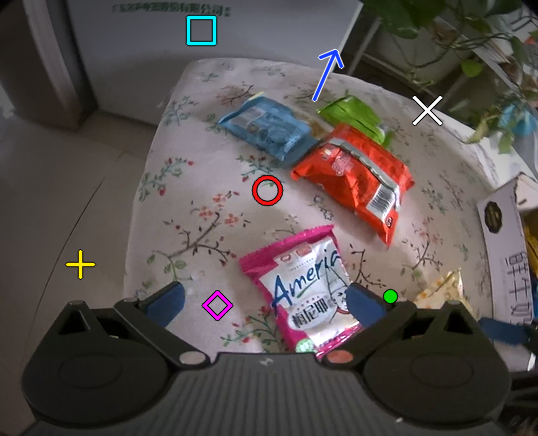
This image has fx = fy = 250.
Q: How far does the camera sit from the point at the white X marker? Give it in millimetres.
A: 322
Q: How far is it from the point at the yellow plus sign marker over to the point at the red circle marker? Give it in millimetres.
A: 437
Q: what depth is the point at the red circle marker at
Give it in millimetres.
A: 197
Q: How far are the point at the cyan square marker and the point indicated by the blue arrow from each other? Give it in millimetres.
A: 191
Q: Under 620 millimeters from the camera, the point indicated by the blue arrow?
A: Yes.
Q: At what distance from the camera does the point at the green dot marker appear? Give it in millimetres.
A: 180
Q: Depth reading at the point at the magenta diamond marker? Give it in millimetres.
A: 157
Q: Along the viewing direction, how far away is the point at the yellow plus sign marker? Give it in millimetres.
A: 398
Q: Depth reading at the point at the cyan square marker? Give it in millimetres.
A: 268
